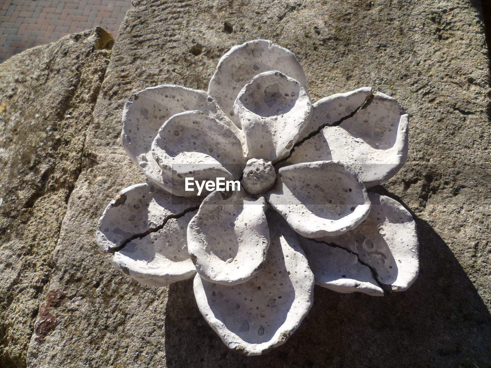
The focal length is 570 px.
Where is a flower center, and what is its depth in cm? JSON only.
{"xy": [258, 176], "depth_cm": 44.6}
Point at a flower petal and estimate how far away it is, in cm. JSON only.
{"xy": [261, 298], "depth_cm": 42.3}
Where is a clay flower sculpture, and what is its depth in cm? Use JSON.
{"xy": [271, 201], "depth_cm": 44.3}
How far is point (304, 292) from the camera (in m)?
0.408
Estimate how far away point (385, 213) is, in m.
0.438
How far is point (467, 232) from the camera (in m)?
0.483
